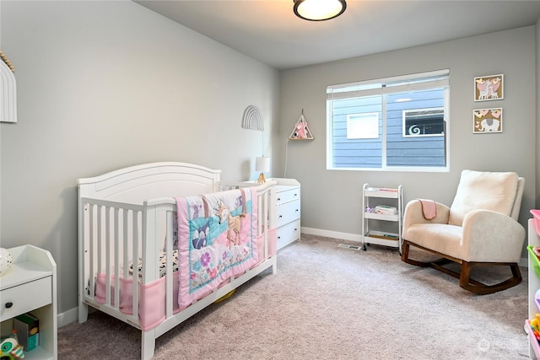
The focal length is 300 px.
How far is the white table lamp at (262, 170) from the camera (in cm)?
354.6
